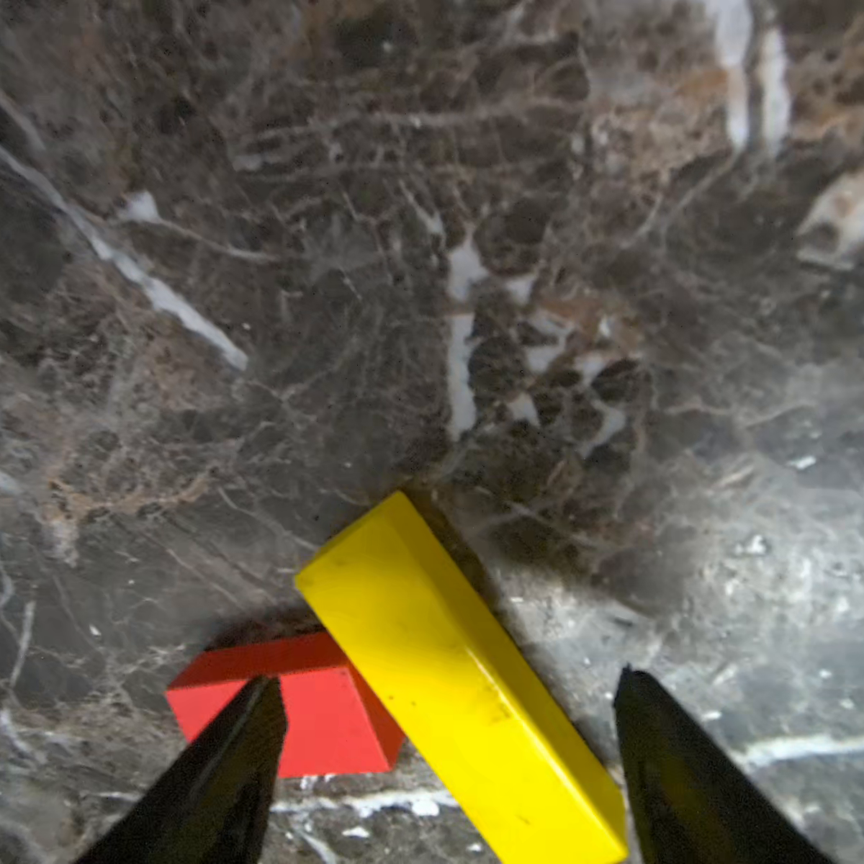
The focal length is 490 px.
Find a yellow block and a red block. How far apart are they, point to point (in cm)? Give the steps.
Yellow block: at (389, 592), depth: about 10.2 cm
Red block: at (345, 736), depth: about 11.6 cm
Offset across the image: about 3.9 cm
Depth offset = 11.6 - 10.2 = 1.4 cm
Distance = sqrt(offset across the image^2 + depth offset^2) = sqrt(3.9^2 + 1.4^2) = 4.1 cm
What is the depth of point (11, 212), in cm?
12.3
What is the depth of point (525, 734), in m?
0.101
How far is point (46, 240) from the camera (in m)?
0.122
